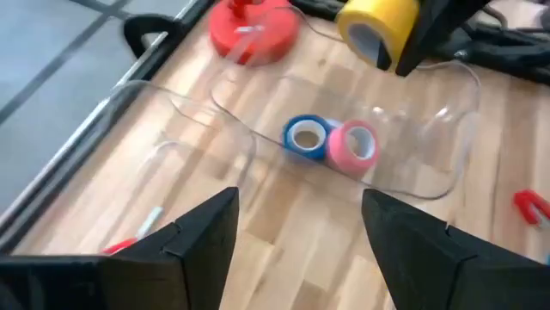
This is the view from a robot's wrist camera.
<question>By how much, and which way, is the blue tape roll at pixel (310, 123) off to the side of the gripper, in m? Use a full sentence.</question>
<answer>The lateral shift required before the jaws line up with the blue tape roll at pixel (310, 123) is 0.033m to the right.</answer>
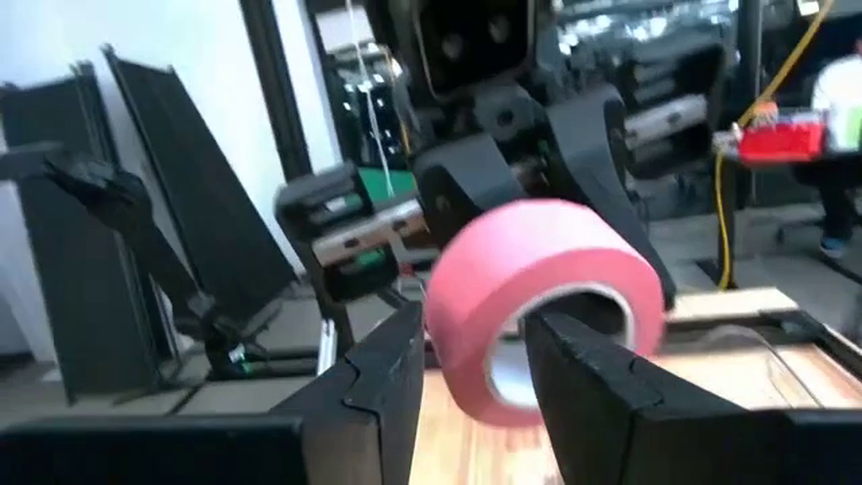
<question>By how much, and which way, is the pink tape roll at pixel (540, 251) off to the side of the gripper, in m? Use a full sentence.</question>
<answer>The lateral shift required before the jaws line up with the pink tape roll at pixel (540, 251) is 0.010m to the right.</answer>
